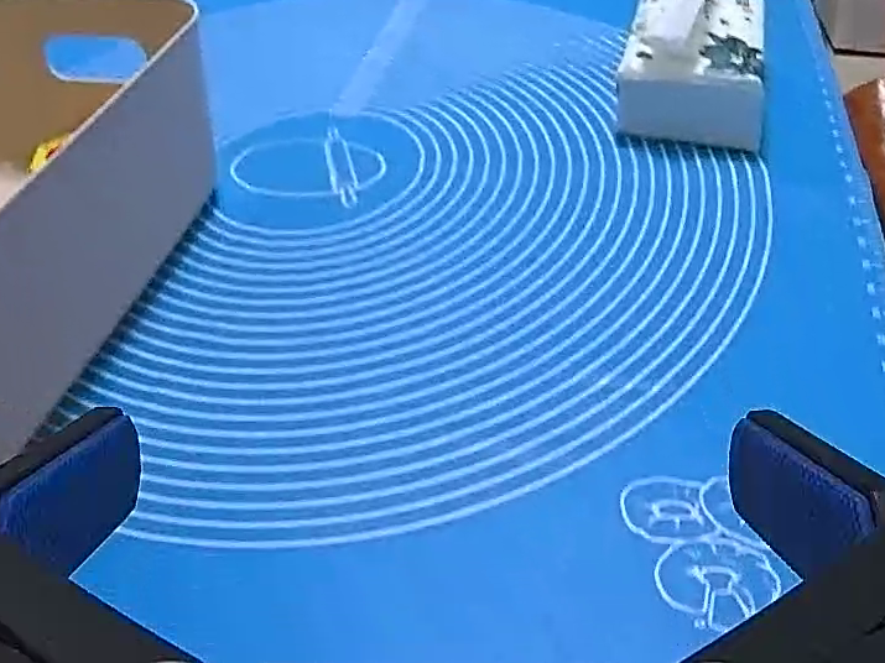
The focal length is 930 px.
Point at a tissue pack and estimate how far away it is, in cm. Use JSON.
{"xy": [698, 93], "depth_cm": 53.8}
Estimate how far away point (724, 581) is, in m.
0.32
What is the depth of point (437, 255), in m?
0.49
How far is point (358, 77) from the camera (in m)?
0.66
